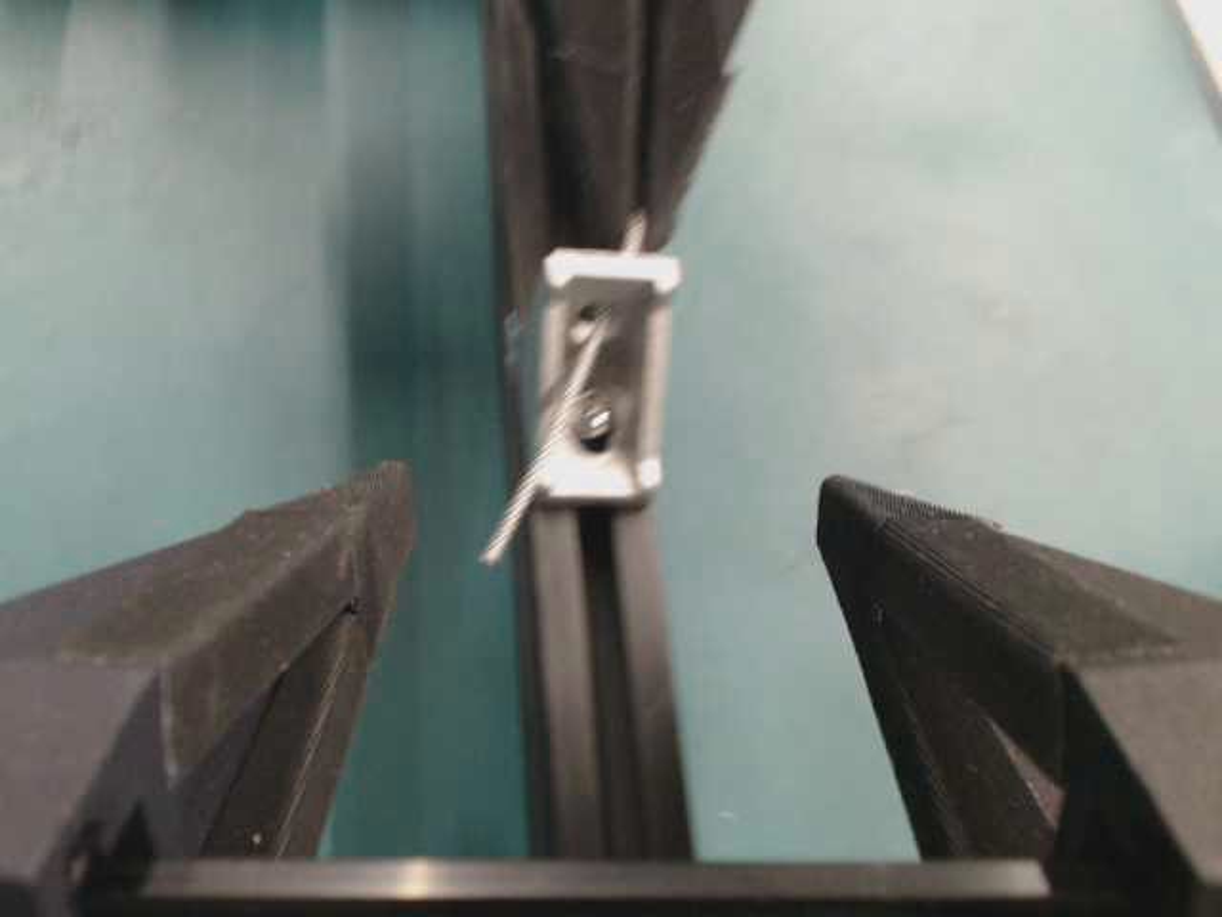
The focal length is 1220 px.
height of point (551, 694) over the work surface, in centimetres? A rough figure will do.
4

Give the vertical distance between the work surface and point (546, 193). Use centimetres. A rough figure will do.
4

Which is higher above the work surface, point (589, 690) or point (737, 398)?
point (589, 690)

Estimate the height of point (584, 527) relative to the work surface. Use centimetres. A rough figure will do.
3

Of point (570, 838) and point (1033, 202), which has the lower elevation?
point (1033, 202)

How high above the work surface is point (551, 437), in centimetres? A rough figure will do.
4

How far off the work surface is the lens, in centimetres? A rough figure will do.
20

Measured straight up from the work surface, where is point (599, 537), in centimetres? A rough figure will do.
3

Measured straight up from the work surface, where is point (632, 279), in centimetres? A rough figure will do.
6

